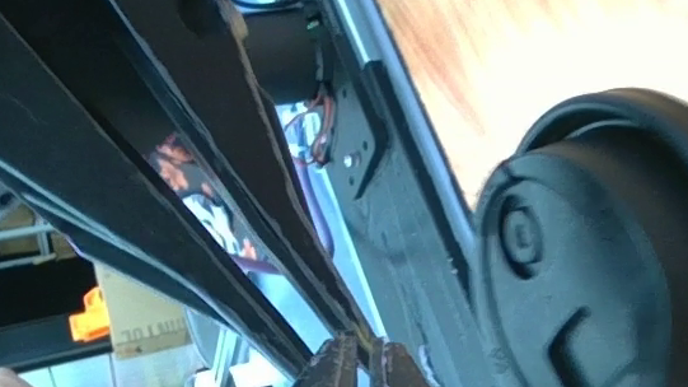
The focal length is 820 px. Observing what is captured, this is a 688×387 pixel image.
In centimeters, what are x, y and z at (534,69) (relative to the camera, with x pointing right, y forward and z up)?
(8.0, 34.4, 5.1)

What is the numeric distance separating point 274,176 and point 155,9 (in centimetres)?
3.5

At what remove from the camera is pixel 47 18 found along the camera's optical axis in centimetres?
13.5

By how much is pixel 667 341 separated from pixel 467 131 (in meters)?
0.281

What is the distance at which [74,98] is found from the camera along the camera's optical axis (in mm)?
136

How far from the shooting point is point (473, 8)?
381 millimetres

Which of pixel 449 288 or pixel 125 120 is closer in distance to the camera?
pixel 125 120

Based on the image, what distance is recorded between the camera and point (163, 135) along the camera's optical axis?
149 mm

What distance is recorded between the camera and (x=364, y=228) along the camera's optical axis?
54.6 cm

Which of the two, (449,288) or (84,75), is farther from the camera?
(449,288)

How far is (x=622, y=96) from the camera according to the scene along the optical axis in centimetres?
15.6

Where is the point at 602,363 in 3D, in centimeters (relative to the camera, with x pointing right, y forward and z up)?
(4.9, 15.1, -3.2)

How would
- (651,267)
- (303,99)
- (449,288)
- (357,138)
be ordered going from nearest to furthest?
(651,267) → (449,288) → (357,138) → (303,99)

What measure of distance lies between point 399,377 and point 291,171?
5.5cm

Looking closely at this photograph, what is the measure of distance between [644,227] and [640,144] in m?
0.021

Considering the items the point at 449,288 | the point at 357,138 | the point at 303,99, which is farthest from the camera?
the point at 303,99

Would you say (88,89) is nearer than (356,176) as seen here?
Yes

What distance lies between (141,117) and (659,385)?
0.329 ft

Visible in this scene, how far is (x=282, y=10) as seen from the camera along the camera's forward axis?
540 mm

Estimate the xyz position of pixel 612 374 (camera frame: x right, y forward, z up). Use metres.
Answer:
(0.050, 0.149, -0.034)

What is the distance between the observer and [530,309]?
0.564 ft

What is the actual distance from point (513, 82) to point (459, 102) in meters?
0.051

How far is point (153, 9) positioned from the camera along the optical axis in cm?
13.8
